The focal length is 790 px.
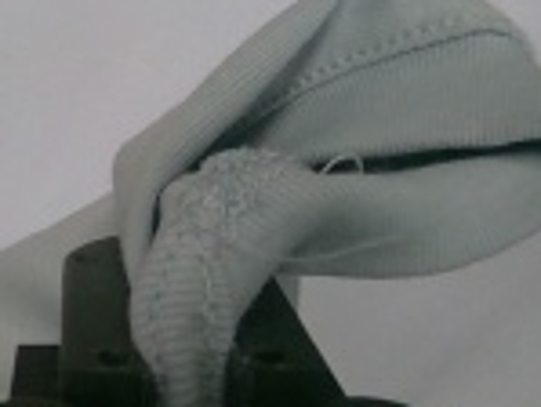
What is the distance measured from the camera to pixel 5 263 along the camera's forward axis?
26.9cm

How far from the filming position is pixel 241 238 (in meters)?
0.096

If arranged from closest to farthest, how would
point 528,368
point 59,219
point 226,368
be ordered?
point 226,368 < point 59,219 < point 528,368

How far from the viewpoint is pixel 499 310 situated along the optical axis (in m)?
0.319

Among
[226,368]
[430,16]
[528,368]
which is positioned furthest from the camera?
[528,368]

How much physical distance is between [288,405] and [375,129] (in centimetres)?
6.0

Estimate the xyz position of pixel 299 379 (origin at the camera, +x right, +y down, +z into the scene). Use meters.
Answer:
(0.003, 0.018, 0.082)

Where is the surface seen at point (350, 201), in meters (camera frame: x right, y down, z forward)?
(0.010, 0.000, 0.118)

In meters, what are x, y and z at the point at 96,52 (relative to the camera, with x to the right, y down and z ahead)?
(-0.069, -0.060, 0.308)

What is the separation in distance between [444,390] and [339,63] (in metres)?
0.205

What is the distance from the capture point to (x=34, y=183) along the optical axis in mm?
290

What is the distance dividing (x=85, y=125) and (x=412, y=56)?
193 mm

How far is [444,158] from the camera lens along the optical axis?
0.437ft

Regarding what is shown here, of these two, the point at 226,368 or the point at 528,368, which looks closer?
the point at 226,368

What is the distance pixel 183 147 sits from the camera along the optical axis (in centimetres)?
11.6

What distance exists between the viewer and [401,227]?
0.128m

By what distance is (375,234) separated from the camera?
12.7cm

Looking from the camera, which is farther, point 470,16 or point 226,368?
point 470,16

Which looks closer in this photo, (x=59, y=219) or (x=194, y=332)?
(x=194, y=332)

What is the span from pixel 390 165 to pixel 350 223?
1.7 cm

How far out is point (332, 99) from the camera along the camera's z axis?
0.132m

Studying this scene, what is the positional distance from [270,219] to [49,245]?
0.189 m

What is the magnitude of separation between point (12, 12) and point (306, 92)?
0.212m
